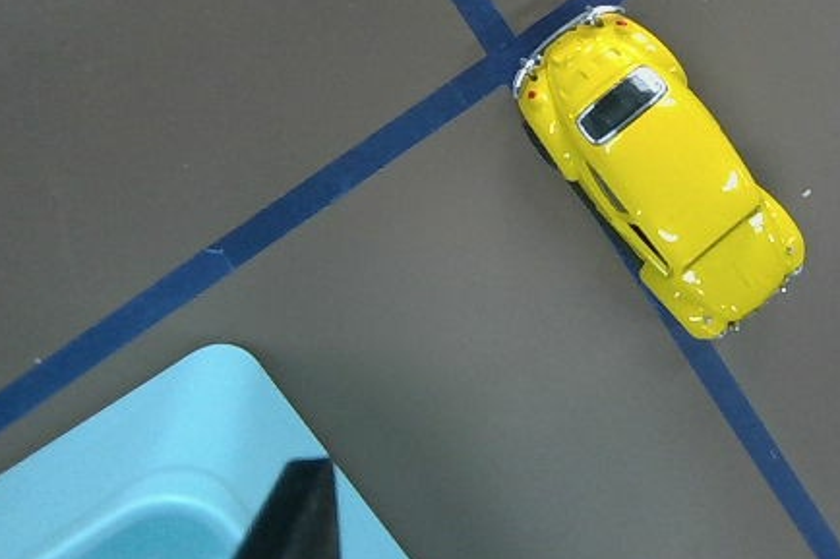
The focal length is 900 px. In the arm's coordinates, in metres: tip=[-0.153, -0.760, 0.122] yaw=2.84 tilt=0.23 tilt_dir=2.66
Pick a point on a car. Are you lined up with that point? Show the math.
Car: at (614, 115)
Spot straight below the gripper: (489, 278)
Offset right in the picture ≈ 0.030 m
Offset up in the picture ≈ 0.053 m
Picture right, in the arm's axes = (cos(yaw), sin(yaw)) = (cos(2.84), sin(2.84)) = (-0.955, 0.297)
Picture up, in the arm's axes = (-sin(yaw), cos(yaw)) = (-0.297, -0.955)
Move = offset right * picture right + offset up * picture up = 0.030 * (-0.955, 0.297) + 0.053 * (-0.297, -0.955) = (-0.044, -0.042) m
Goal = tip + move = (-0.153, -0.760) + (-0.044, -0.042) = (-0.197, -0.802) m
Length of the move = sqrt((-0.044)^2 + (-0.042)^2) = 0.061 m
Lined up (within 0.02 m)? 0.061 >= 0.02, so no
